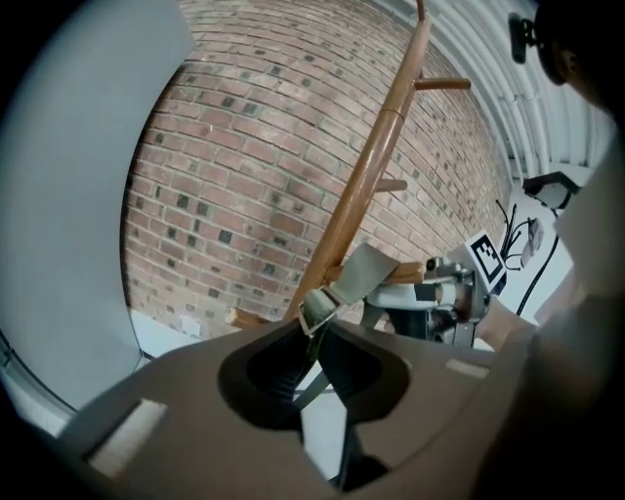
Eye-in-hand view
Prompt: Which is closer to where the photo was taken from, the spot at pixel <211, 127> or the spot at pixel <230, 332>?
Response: The spot at pixel <211, 127>

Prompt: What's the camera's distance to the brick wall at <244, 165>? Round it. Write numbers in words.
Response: Fifteen inches

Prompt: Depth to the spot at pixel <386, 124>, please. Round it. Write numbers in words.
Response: Five inches

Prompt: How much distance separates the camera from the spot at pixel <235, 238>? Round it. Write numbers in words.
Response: Eighteen inches

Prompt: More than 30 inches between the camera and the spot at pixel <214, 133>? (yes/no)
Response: No

